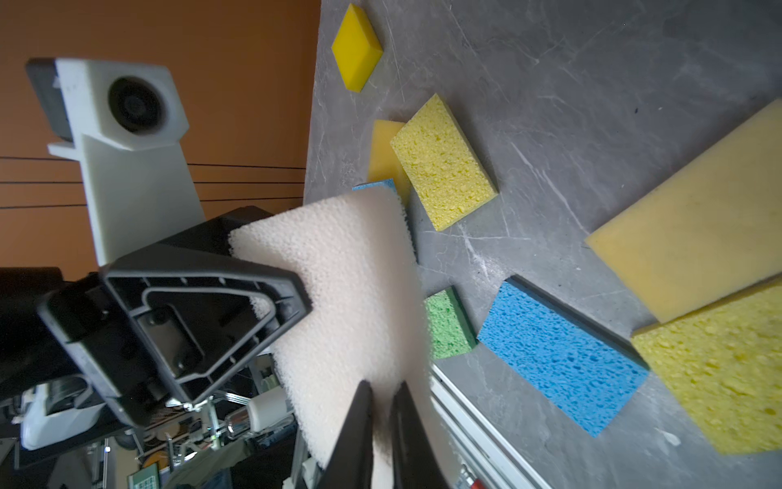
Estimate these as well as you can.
[request] What move do the gripper fingers need, in their own frame, to reach the yellow sponge at (x=438, y=158)? No need to be exact. Write numbers in words.
[reply] right seven centimetres, up two centimetres and forward twenty-five centimetres
[request] does the gripper's pointing line pass within 3 centimetres of the pale sponge at (x=340, y=240)
Return a boolean.
[reply] false
[request] How far sideways, vertically and forward or back is the small yellow block at (x=356, y=49) from the tool tip? No need to be exact. Write numbers in words.
[reply] left three centimetres, up fourteen centimetres and forward forty-one centimetres
[request] For alignment with the blue rectangular sponge at (x=582, y=374), what lateral step should the arm take? No need to be exact. Write numbers in words.
[reply] right seventeen centimetres
[request] How far is it, along the gripper's heading, from the fingertips to the pale sponge at (x=340, y=240)? No need to be exact. Write numbers in words.
[reply] two centimetres
